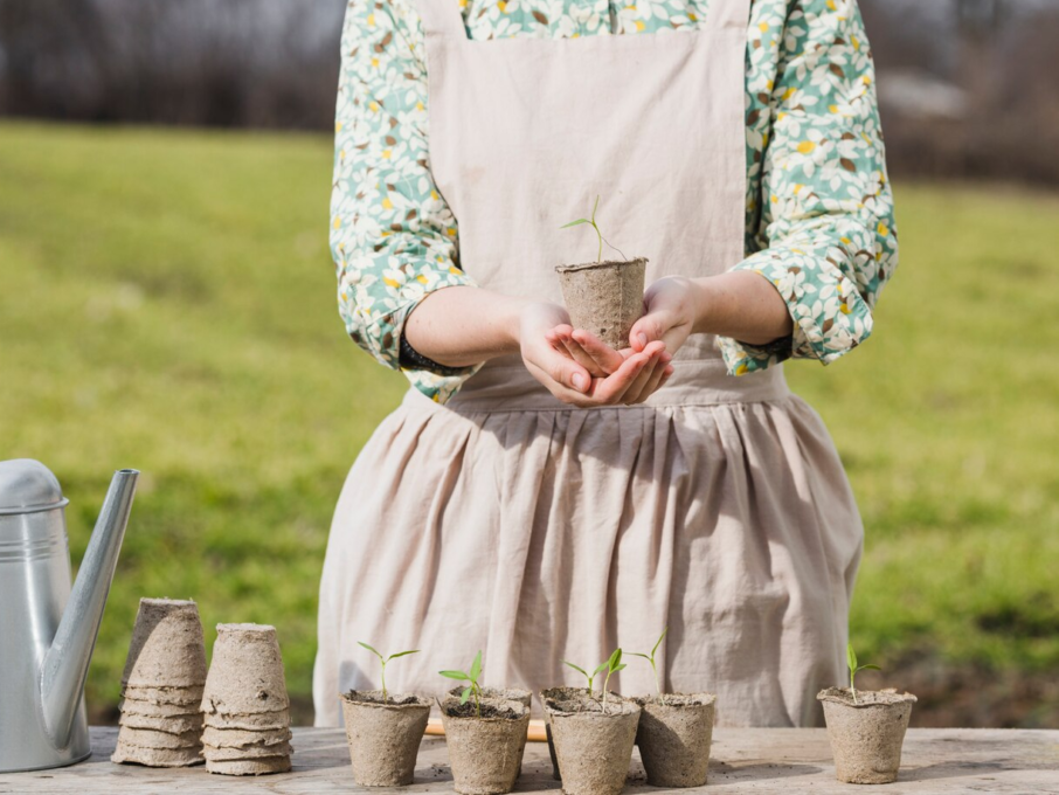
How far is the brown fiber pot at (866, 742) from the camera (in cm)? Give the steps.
Edges: (817, 698), (916, 699)
True size ≈ 8.4 cm
Apparent size = √((916 − 817)² + (699 − 698)²) = 99 px
Focal length ≈ 4000 px
Distance = focal length × true size ÷ apparent size = 4000 × 8.4 ÷ 99 = 339.4 cm
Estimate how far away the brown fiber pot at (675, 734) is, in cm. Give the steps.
Edges: (675, 694), (675, 787)
True size ≈ 7.9 cm
Apparent size = 787 − 694 = 93 px
Distance = focal length × true size ÷ apparent size = 4000 × 7.9 ÷ 93 = 339.8 cm
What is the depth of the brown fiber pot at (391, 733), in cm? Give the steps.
Edges: (377, 692), (377, 787)
True size ≈ 8.1 cm
Apparent size = 787 − 692 = 95 px
Distance = focal length × true size ÷ apparent size = 4000 × 8.1 ÷ 95 = 341.1 cm
